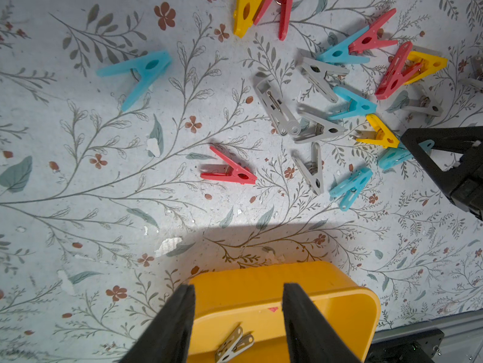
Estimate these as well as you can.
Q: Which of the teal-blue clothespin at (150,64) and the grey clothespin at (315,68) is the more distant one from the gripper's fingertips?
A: The grey clothespin
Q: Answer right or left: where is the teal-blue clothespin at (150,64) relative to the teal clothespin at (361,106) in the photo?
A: Left
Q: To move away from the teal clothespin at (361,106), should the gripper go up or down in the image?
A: Down
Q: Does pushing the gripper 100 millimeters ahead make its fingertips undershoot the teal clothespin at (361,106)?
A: Yes
